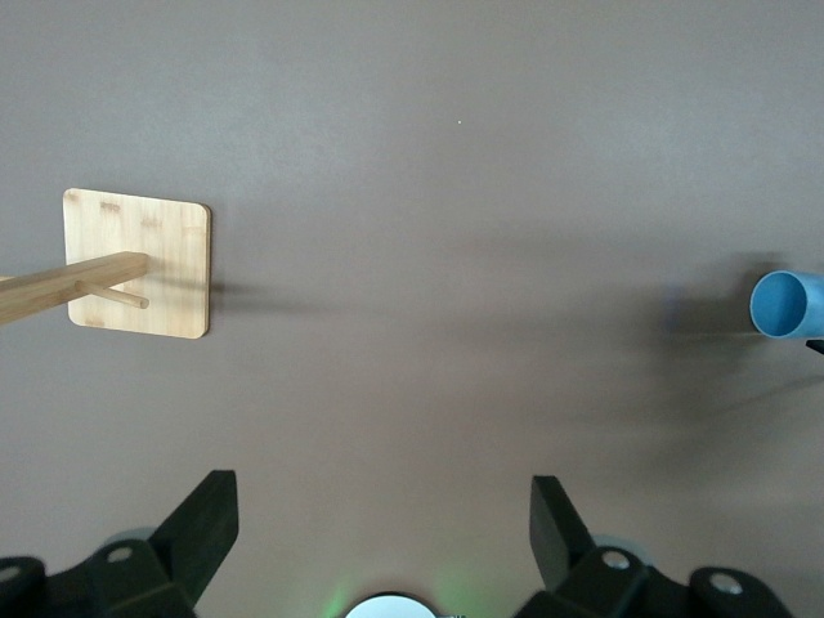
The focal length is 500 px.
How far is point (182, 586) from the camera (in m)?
0.119
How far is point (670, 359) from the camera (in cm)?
62.2
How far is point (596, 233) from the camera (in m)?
0.583
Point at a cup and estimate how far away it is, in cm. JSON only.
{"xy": [788, 296], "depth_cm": 55.3}
